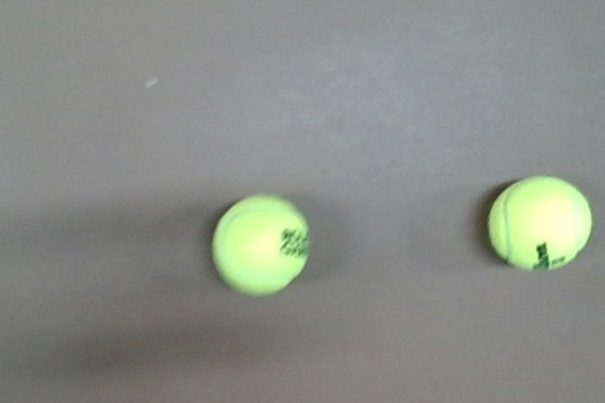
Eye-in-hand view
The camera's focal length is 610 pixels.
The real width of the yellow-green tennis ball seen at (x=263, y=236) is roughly 6.6 cm.
